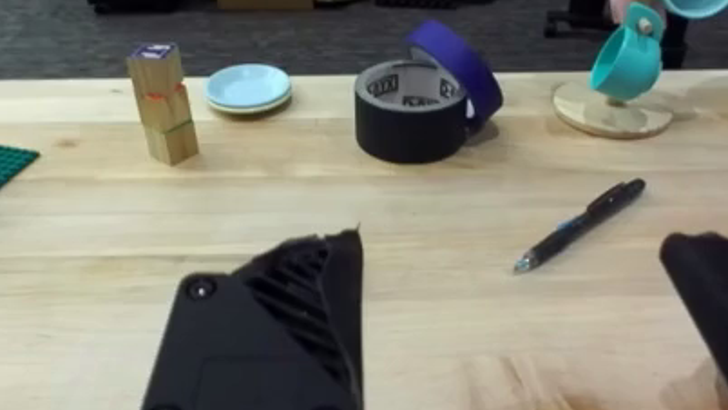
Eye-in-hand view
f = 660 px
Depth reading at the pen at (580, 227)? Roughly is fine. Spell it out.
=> Forty-five centimetres
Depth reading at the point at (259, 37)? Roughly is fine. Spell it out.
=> Two hundred ninety-two centimetres
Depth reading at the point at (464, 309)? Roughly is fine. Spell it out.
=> Forty centimetres
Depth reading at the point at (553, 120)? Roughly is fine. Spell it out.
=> Fifty-eight centimetres
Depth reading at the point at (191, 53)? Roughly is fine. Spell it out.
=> Two hundred seventy-nine centimetres
